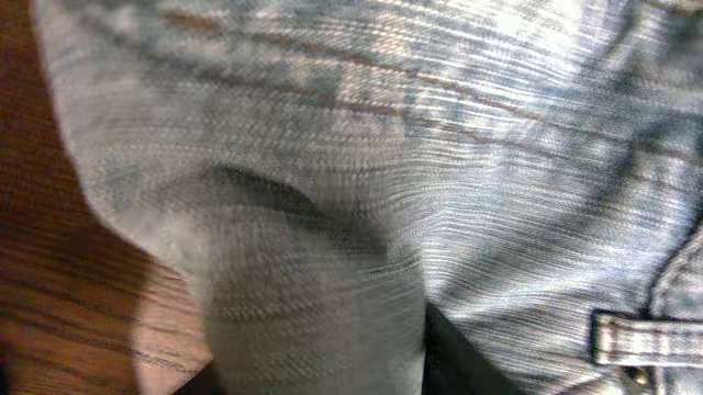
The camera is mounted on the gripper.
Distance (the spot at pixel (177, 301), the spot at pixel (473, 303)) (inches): 4
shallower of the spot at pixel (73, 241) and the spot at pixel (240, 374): spot at pixel (240, 374)
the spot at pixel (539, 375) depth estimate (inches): 4
